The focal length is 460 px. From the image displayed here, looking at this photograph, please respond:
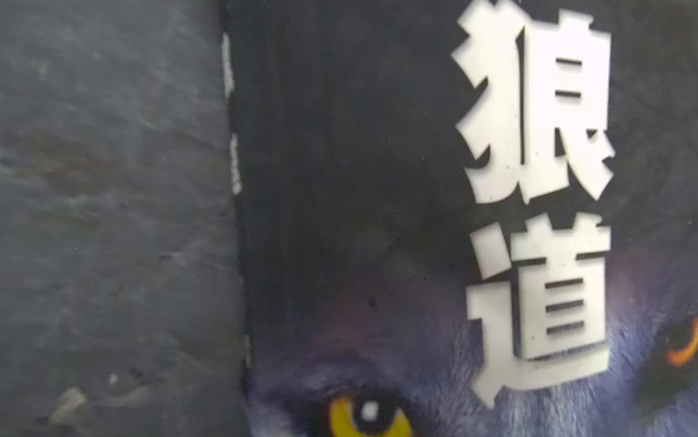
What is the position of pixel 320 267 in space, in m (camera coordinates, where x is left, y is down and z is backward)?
(0.004, 0.010, -0.097)

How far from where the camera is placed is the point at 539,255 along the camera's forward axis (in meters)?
0.113

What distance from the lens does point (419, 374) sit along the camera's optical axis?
0.102 metres

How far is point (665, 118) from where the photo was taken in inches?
4.80

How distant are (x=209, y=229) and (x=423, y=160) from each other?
47 millimetres

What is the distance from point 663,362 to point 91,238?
152 mm

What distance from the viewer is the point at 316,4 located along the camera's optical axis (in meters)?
0.099

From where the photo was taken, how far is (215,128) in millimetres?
107

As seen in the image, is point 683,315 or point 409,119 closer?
point 409,119

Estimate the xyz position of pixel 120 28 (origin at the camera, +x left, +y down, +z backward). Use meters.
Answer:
(0.040, -0.033, -0.104)

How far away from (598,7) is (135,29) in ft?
0.355

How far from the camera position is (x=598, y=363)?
11.8cm

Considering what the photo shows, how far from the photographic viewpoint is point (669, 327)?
0.125m

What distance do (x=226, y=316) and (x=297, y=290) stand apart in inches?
0.73

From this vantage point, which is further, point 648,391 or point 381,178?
point 648,391

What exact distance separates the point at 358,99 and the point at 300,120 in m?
0.013

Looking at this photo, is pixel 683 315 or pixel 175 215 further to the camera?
pixel 683 315

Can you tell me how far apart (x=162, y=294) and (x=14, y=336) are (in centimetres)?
2.2

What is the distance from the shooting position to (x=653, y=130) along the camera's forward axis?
12.1 centimetres

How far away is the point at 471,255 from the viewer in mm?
107

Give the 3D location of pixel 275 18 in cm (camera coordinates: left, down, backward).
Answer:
(1.2, -3.5, -9.7)
